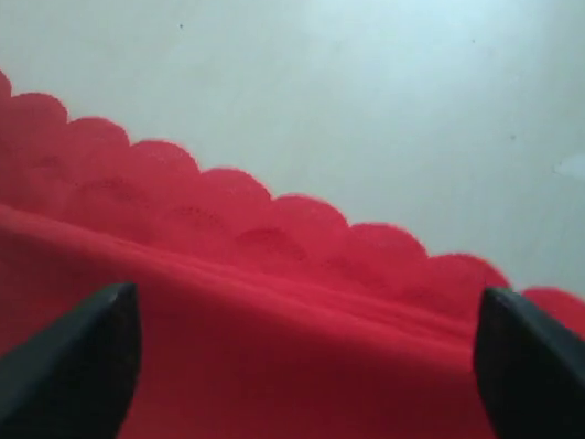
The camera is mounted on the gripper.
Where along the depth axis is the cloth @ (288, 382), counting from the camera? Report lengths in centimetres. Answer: approx. 21.8 cm
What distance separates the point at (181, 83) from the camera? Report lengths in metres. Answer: approx. 0.277 m
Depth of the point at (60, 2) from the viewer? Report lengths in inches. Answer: approx. 11.8 in
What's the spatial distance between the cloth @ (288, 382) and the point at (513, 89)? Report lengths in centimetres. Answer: approx. 18.0 cm
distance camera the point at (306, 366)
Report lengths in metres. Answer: approx. 0.217 m
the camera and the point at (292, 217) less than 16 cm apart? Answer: nope
